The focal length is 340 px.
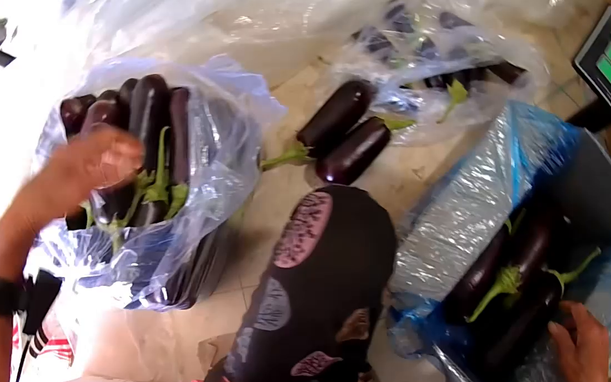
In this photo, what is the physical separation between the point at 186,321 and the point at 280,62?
64.4 cm

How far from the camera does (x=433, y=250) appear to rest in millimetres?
368

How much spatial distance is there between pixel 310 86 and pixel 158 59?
0.339 meters

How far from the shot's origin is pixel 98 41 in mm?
485

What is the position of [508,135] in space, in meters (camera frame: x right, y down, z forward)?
(0.256, -0.075, 0.369)

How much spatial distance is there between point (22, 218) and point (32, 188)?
0.092 feet

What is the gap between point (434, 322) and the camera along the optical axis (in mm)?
358

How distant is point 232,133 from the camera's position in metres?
0.505

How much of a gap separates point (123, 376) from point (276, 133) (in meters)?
0.701

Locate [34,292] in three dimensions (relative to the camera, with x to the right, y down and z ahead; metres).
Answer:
(-0.258, 0.093, 0.242)

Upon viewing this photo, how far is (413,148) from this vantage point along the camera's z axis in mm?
716

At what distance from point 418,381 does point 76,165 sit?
0.733 m

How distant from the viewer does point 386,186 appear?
27.80 inches

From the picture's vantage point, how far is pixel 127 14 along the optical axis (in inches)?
18.55

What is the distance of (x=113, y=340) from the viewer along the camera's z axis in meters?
0.710

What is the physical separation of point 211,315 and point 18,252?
2.042ft

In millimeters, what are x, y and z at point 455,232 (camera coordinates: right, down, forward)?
(176, 42, 369)

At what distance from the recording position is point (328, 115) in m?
0.661
